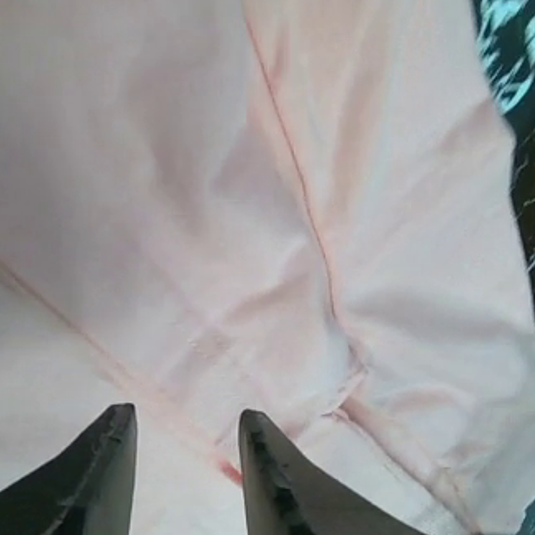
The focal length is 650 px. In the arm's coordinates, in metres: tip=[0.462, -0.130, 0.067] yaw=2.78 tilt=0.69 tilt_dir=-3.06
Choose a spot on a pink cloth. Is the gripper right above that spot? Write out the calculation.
Pink cloth: at (0, 189)
Where the gripper would land: (86, 329)
Offset right in the image ≈ -0.016 m
Offset up in the image ≈ 0.043 m
Image right, in the arm's axes = (cos(yaw), sin(yaw)) = (cos(2.78), sin(2.78)) = (-0.935, 0.354)
Image up, in the arm's axes = (-sin(yaw), cos(yaw)) = (-0.354, -0.935)
Move = offset right × image right + offset up × image up = -0.016 × (-0.935, 0.354) + 0.043 × (-0.354, -0.935) = (0.000, -0.046) m
Target = tip + move = (0.462, -0.130) + (0.000, -0.046) = (0.462, -0.176) m
Length of the move = √(0.000² + (-0.046)²) = 0.046 m
Lined up (within 0.02 m)? 0.046 ≥ 0.02, so no
